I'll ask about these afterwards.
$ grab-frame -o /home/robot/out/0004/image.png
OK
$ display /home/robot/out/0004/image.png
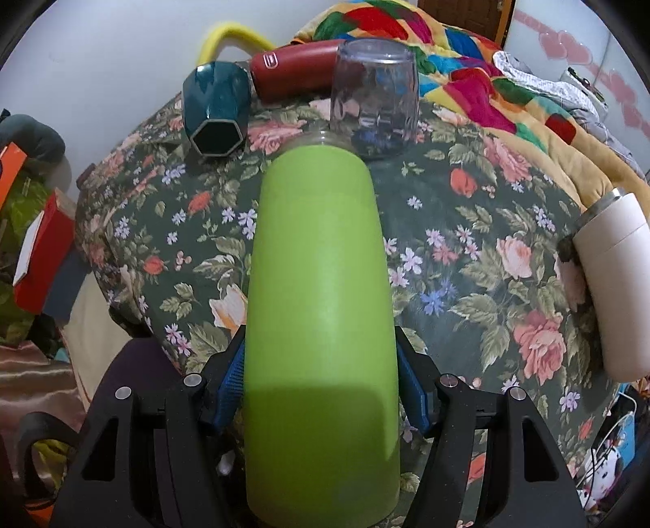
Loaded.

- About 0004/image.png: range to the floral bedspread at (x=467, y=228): 15.0cm
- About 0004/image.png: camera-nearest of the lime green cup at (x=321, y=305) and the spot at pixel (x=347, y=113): The lime green cup at (x=321, y=305)
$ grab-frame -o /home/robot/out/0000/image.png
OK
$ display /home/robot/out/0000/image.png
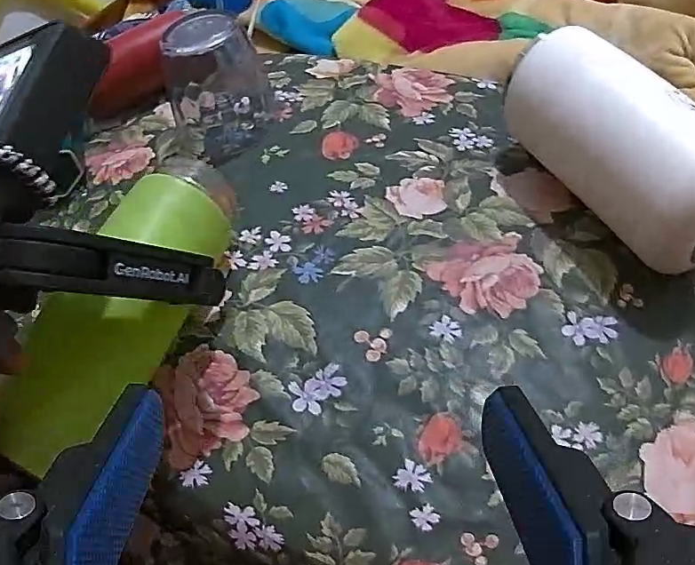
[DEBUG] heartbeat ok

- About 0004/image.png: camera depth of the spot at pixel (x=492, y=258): 14.0cm
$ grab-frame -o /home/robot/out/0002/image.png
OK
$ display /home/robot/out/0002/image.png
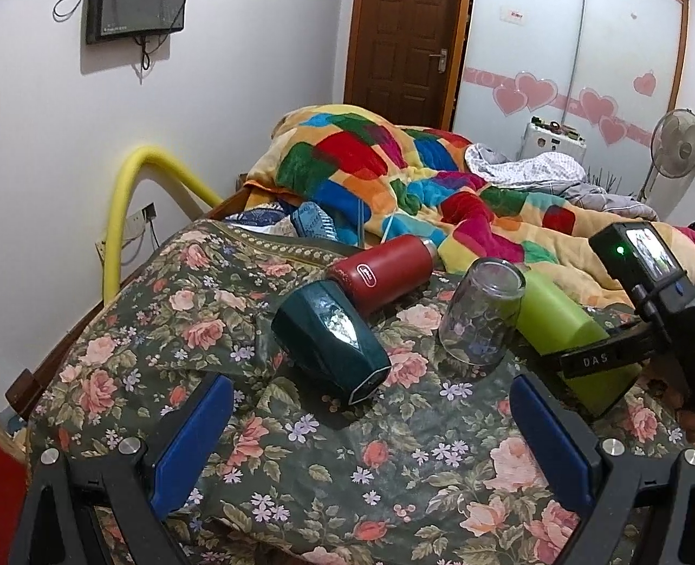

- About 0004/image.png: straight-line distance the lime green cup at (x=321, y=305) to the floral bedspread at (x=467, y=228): 13.0cm
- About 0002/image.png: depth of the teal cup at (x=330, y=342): 24.4cm
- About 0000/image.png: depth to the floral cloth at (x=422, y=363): 25.6cm
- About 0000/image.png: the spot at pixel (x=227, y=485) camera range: 23.1cm
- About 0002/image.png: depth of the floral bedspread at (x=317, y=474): 21.8cm
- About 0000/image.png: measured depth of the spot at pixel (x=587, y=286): 26.9cm
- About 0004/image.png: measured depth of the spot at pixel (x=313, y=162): 10.4cm
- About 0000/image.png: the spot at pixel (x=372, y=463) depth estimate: 23.1cm
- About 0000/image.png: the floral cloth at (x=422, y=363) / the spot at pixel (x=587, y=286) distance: 9.8cm
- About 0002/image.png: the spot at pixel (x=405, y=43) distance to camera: 215.3cm
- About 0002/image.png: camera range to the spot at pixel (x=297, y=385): 28.0cm
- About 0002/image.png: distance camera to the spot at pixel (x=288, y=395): 27.1cm
